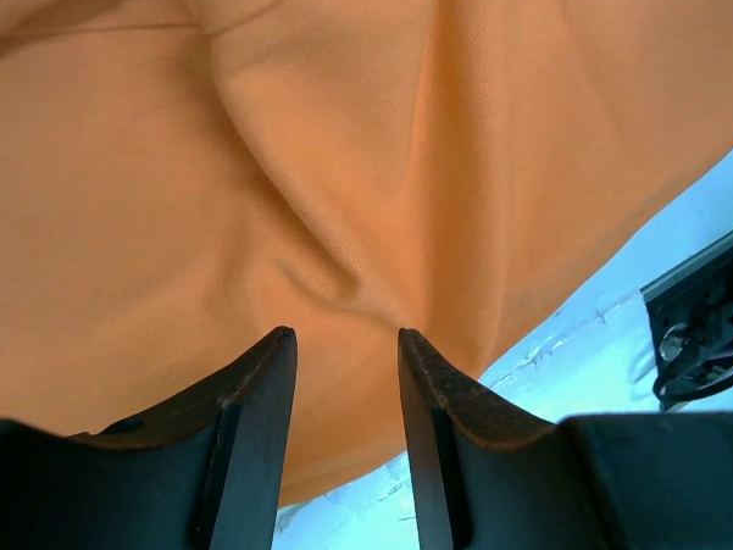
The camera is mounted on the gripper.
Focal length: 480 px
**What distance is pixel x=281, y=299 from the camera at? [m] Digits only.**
0.226

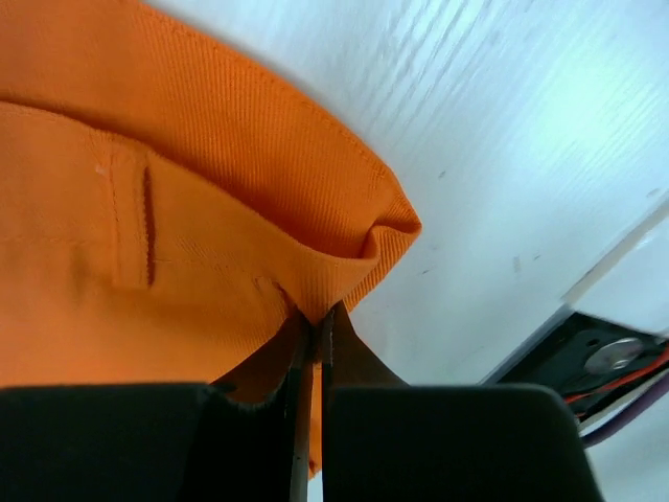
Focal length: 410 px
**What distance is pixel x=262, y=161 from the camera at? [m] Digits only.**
0.134

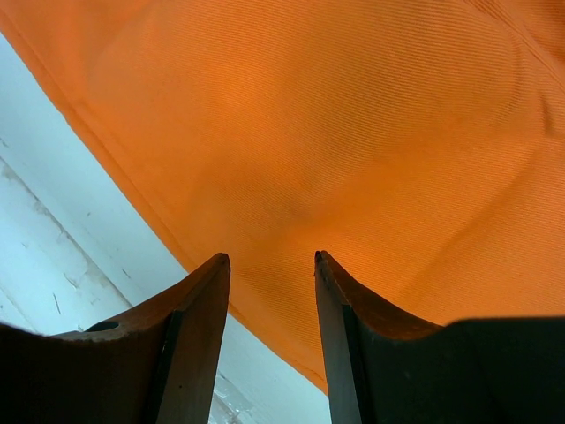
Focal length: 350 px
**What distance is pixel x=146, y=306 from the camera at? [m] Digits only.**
0.090

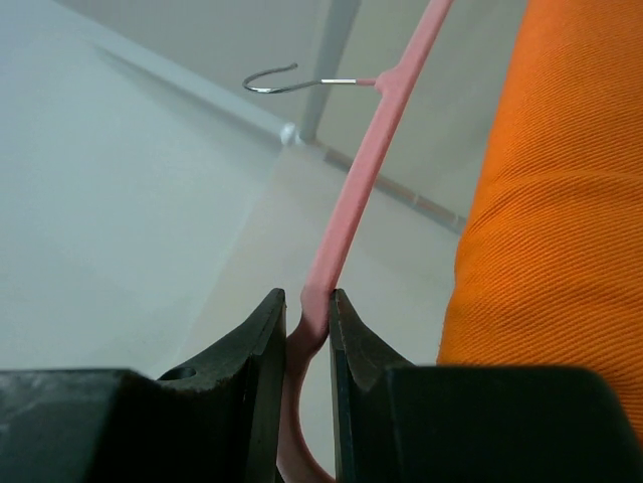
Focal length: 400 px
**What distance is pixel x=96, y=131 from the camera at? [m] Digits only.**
0.908

